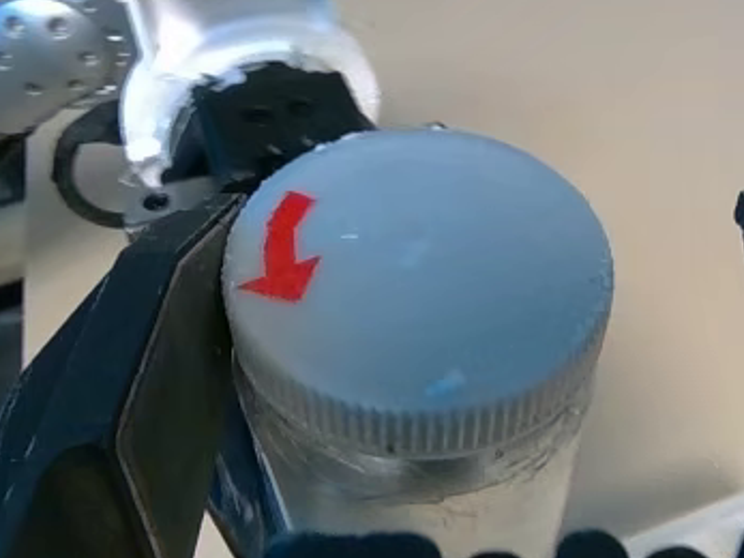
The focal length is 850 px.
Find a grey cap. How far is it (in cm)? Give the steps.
Location: (417, 275)
Edge pixels: (226, 292), (612, 292)
Span in the image = 612 − 226 = 386 px
Actual span ≈ 4.9 cm
Depth = focal length × actual span / span in the image = 850 × 4.9 / 386 = 10.8 cm
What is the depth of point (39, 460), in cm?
7.6
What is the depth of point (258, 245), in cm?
11.3
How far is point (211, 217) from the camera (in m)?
0.117
